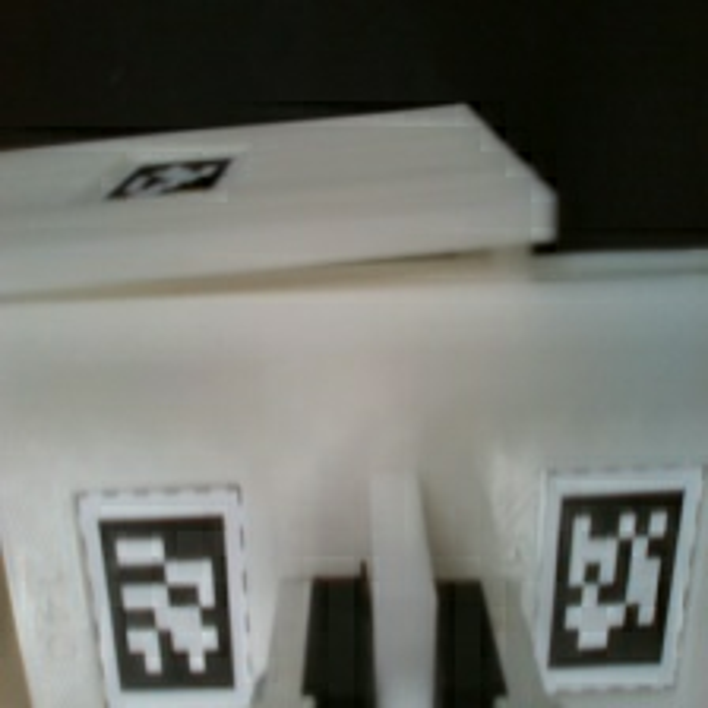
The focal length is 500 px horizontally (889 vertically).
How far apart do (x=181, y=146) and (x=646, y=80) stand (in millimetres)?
112

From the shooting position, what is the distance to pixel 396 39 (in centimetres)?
11.9

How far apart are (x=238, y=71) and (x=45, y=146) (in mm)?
49

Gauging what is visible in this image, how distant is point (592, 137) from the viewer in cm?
12.4

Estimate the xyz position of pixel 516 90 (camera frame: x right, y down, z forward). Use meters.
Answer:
(0.038, -0.035, 0.121)

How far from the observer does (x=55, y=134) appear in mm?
123

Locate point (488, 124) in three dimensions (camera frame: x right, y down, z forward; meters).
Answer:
(0.032, -0.031, 0.123)

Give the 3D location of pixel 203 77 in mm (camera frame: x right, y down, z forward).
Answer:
(-37, -37, 121)

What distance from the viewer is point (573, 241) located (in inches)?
5.09

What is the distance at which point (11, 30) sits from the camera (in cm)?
11.8

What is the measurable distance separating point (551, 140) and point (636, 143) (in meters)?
0.02

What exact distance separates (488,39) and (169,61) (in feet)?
0.25

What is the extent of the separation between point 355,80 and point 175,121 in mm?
45

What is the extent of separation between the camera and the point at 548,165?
0.12 m

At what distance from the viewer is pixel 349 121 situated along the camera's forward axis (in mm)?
118

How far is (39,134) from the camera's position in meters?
0.12

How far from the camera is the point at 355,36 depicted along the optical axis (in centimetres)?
11.9
